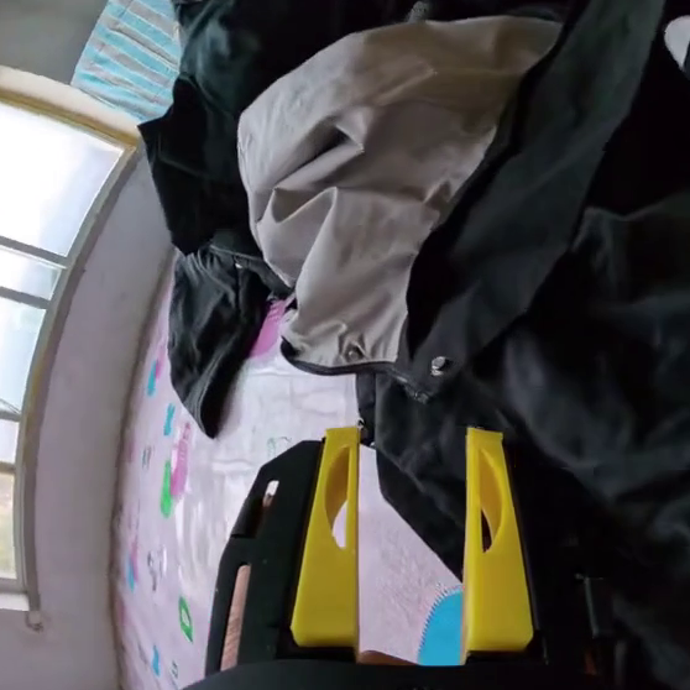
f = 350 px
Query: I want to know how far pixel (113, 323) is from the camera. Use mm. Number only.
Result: 1578
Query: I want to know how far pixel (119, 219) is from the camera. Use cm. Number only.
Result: 164.2
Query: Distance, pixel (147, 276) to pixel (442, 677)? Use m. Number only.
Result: 2.044
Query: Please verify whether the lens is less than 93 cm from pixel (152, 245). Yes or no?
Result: No.
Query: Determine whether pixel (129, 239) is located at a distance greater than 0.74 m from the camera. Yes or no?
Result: Yes.
